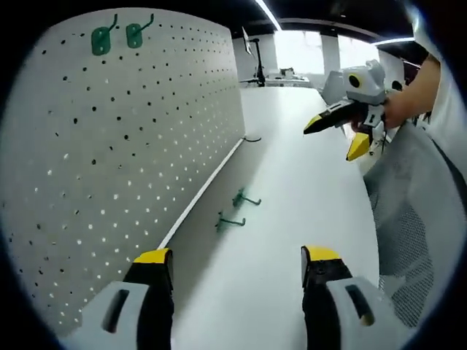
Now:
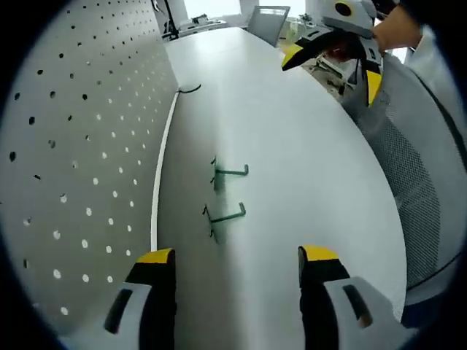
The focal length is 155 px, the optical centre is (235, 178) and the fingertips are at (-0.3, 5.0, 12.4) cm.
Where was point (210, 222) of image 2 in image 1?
[220, 219]
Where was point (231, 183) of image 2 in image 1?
[245, 206]
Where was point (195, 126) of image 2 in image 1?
[242, 166]
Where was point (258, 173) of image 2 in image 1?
[267, 207]
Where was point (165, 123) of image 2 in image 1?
[219, 163]
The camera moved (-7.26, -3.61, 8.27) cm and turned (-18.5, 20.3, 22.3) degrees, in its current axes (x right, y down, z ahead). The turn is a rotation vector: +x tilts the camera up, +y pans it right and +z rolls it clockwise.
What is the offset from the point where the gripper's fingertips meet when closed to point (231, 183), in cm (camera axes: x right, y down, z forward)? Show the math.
Match in image 1: (245, 206)
Lens distortion: small
Corrected for the turn = (245, 206) rotated by (18.5, -20.3, -22.3) degrees = (190, 161)
Shift in x = 190 - 231 = -41 px
Pixels from centre = 190 - 235 = -45 px
Depth = (focal length * move right - pixels from centre * move ahead) / shift = (155 * (-7.26) - (-45) * 8.27) / (-41) = (-1125.3 - (-372.15)) / (-41) = -753.15 / (-41) = 18.4 cm
Right of the camera = (x - centre x) * depth / focal length = (231 - 235) * 18.4 / 155 = -0.5 cm
Down from the camera = (y - centre y) * depth / focal length = (183 - 178) * 18.4 / 155 = 0.6 cm
From the fingertips = (right, down, depth) - fingertips = (-0.5, 0.6, 18.4) - (-0.3, 5.0, 12.4) = (-0.2, -4.4, 6.0) cm
Between the fingers? no
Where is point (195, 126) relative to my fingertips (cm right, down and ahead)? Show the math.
Match in image 1: (242, 166)
Lens distortion: too large to triangulate
Depth by eye ≈ 24.6 cm
Right of the camera ≈ -6.8 cm
Down from the camera ≈ -8.8 cm
From the fingertips = (right, down, depth) - fingertips = (-6.8, -8.8, 24.6) - (-0.3, 5.0, 12.4) = (-6.5, -13.8, 12.2) cm
Between the fingers? no
